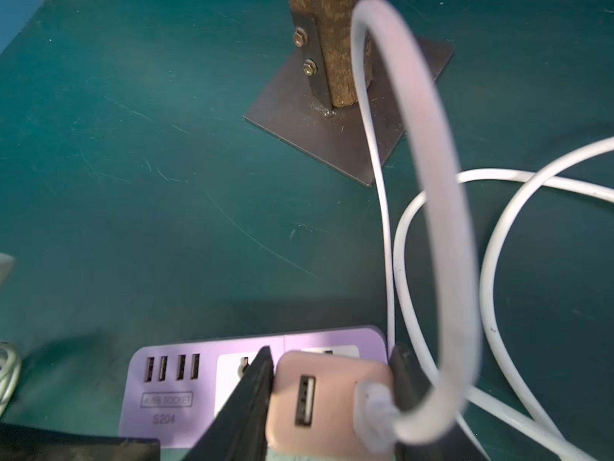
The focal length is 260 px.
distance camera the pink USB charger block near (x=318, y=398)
3.2 in
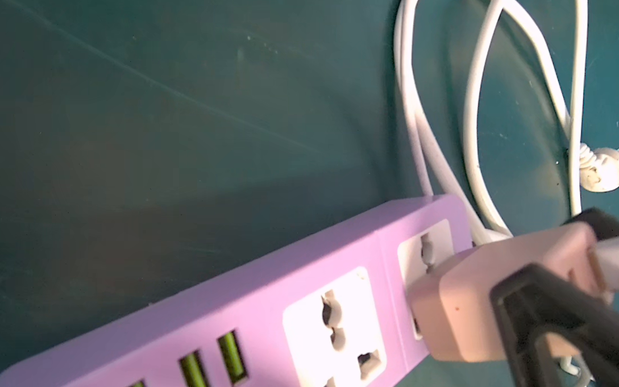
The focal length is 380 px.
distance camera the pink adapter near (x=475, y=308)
4.3 in
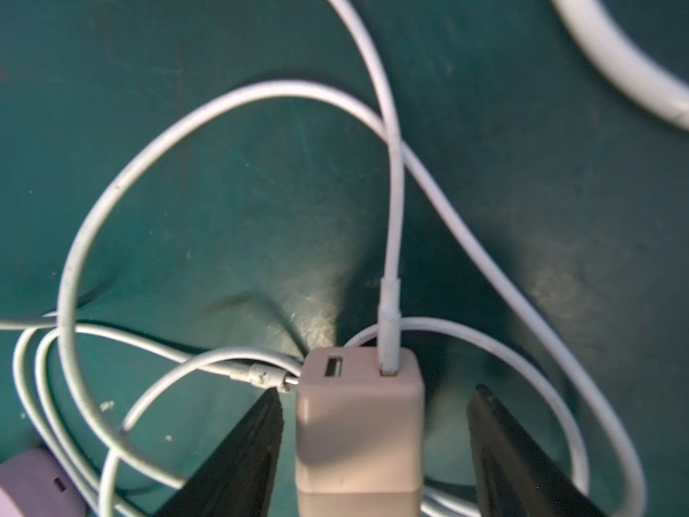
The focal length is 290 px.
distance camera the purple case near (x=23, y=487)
7.7 in
